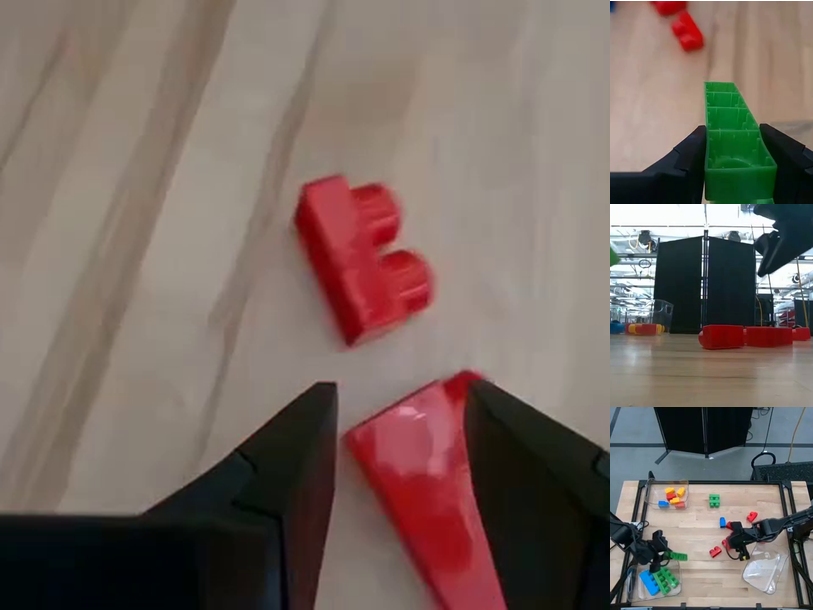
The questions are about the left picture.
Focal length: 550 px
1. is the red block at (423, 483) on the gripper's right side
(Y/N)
Y.
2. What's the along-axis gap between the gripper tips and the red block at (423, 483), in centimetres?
6.1
